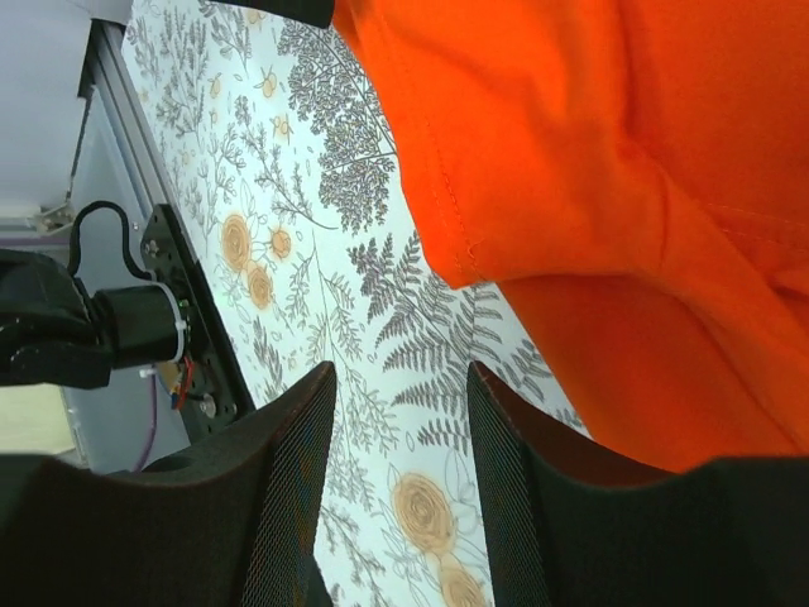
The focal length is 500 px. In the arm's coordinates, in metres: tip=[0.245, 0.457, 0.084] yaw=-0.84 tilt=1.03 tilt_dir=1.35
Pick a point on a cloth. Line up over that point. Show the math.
Cloth: at (638, 220)
Going straight down, the gripper lands at: (517, 345)
Offset right in the image ≈ 0.053 m
Offset up in the image ≈ 0.045 m
Image right, in the arm's axes = (cos(yaw), sin(yaw)) = (cos(-0.84), sin(-0.84)) = (0.667, -0.745)
Image up, in the arm's axes = (-sin(yaw), cos(yaw)) = (0.745, 0.667)
Move = offset right × image right + offset up × image up = 0.053 × (0.667, -0.745) + 0.045 × (0.745, 0.667) = (0.069, -0.009) m
Goal = tip + move = (0.245, 0.457) + (0.069, -0.009) = (0.314, 0.448) m
Distance to move = √(0.069² + (-0.009)²) = 0.070 m
Already lined up (within 0.02 m)? 0.070 ≥ 0.02, so no
